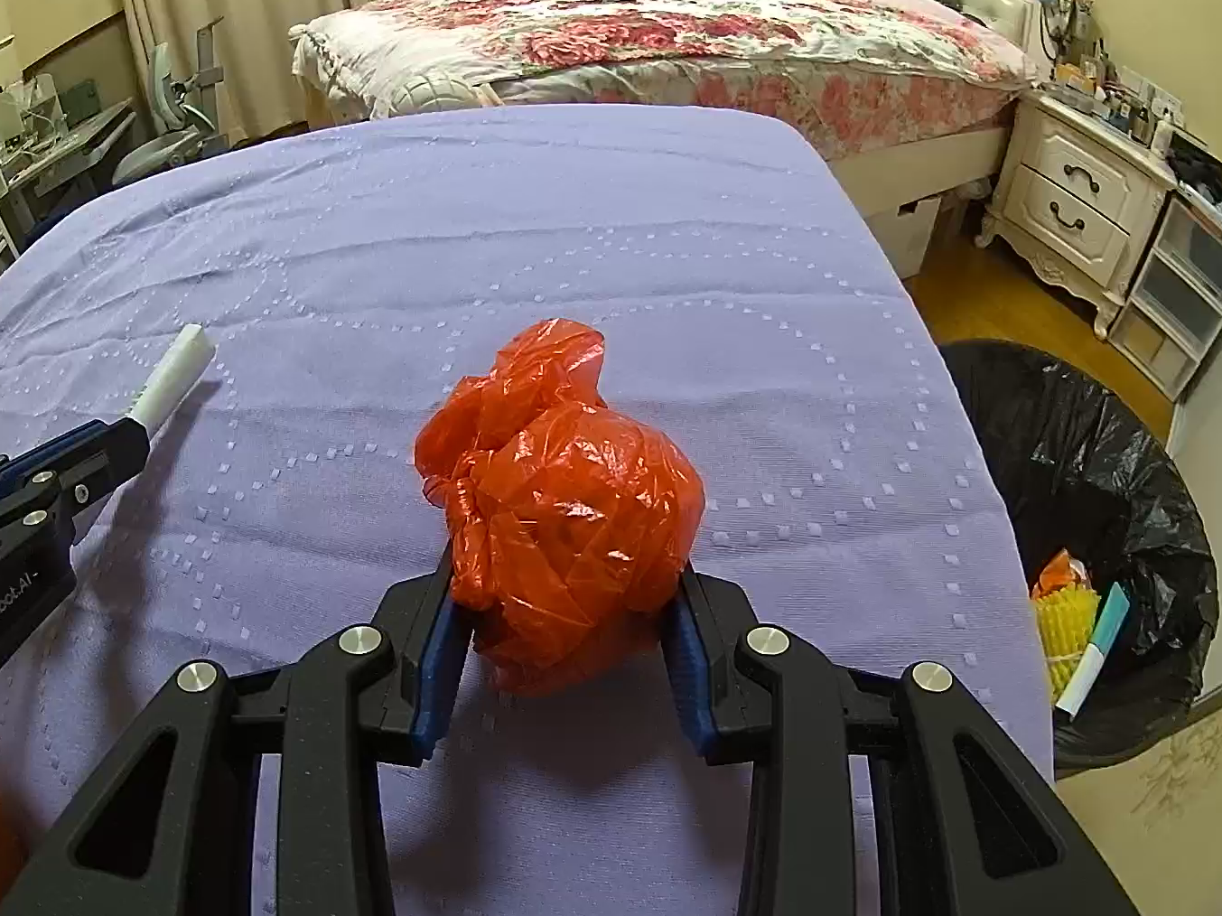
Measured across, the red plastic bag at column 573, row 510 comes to 1.7 inches.
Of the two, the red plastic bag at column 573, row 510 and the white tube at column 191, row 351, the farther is the white tube.
